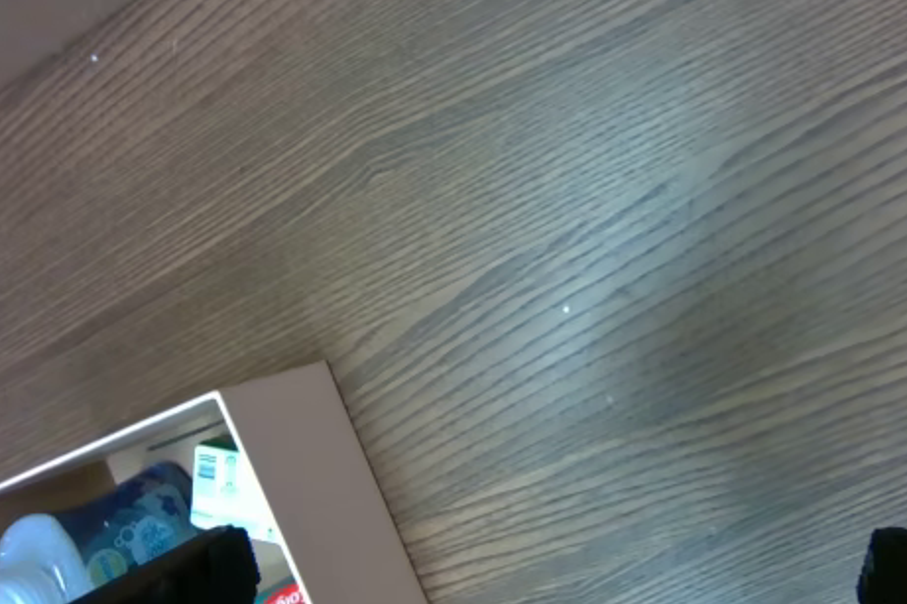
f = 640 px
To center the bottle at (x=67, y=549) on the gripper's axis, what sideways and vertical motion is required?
left by 10.0 in / down by 6.7 in

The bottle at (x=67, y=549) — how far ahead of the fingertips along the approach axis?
7.1 in

